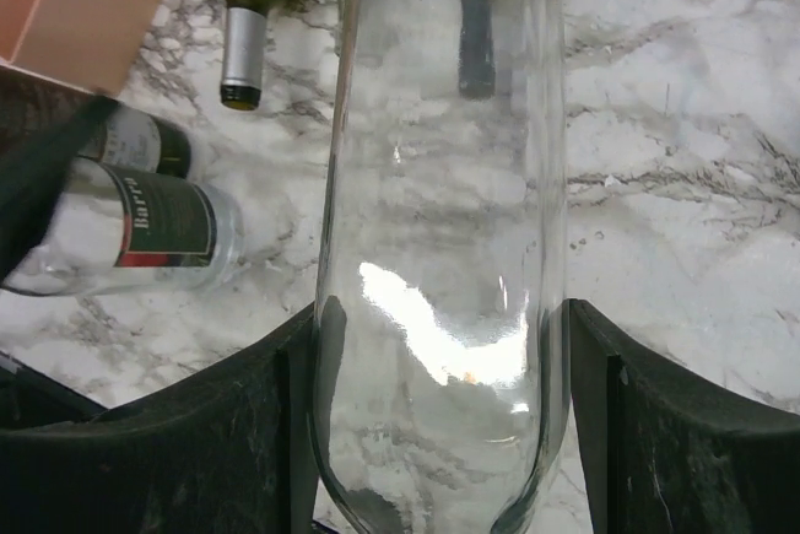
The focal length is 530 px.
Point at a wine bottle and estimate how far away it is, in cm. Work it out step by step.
Position in the image: (144, 233)
Endpoints: (122, 168), (122, 291)
Size in pixels = 291 - 168 = 123 px
Real size ≈ 8.4 cm
Distance from the camera = focal length · real size / size in pixels = 530 · 8.4 / 123 = 36.2 cm
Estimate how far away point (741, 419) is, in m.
0.065
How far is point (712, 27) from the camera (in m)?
0.345
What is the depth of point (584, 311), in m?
0.129
